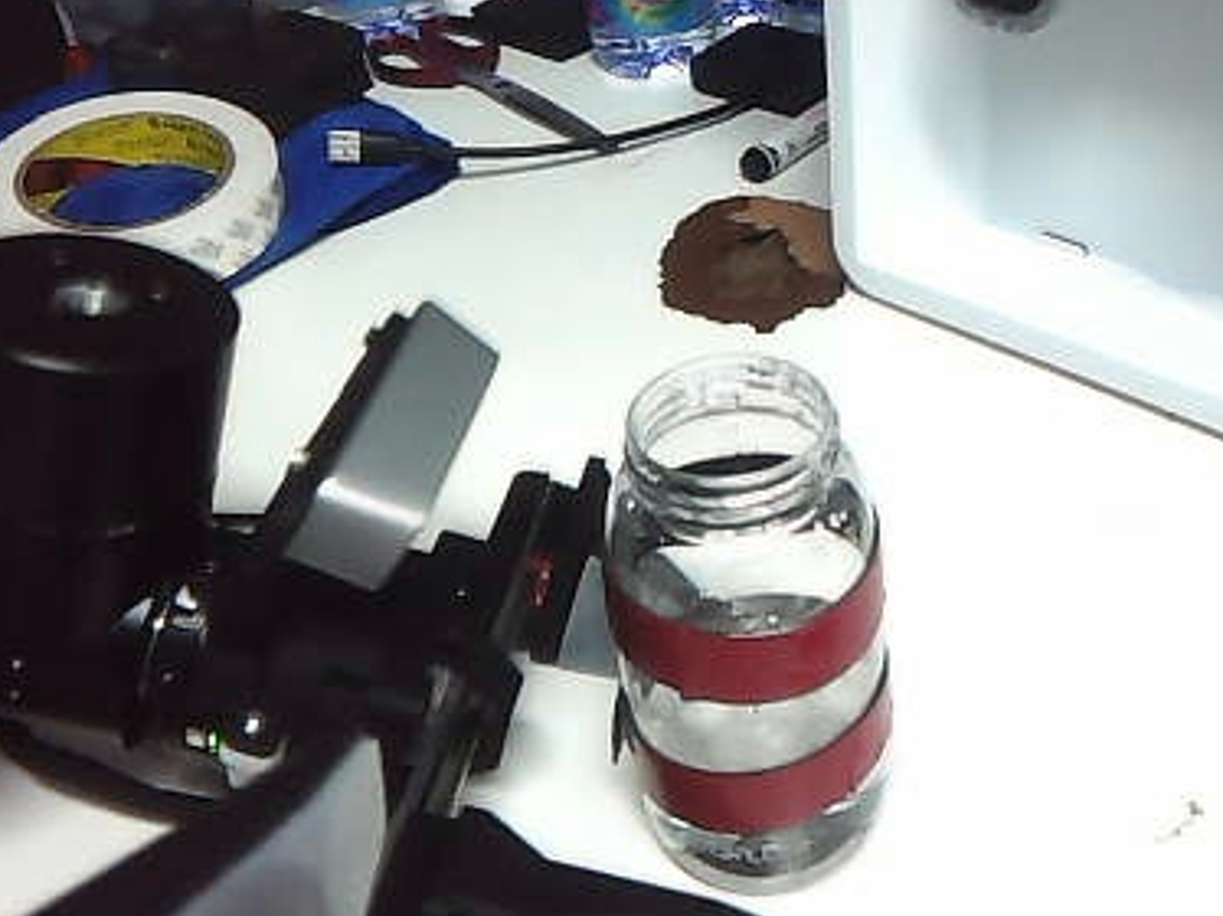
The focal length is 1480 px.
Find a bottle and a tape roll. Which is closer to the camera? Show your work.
Bottle: pixel (747, 636), depth ~ 32.0 cm
Tape roll: pixel (132, 178), depth ~ 64.6 cm
Depths: 32.0 < 64.6
Answer: bottle
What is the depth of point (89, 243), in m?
0.337
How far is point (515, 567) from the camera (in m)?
0.388
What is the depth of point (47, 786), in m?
0.418
